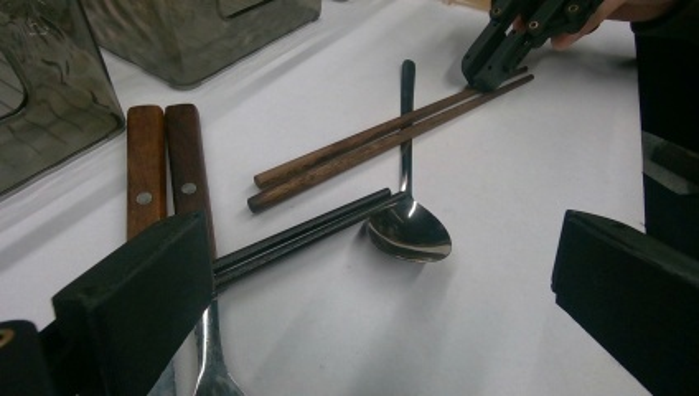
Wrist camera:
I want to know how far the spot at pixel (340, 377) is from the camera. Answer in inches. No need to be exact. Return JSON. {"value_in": 5}
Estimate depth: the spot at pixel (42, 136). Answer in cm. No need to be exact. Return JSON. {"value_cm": 15}
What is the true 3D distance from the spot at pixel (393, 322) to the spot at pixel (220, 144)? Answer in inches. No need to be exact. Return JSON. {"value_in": 5}
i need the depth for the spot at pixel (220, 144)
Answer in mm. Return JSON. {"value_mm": 190}
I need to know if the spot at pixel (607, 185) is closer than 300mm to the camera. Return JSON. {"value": true}
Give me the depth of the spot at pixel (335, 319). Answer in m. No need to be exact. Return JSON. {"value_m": 0.14}
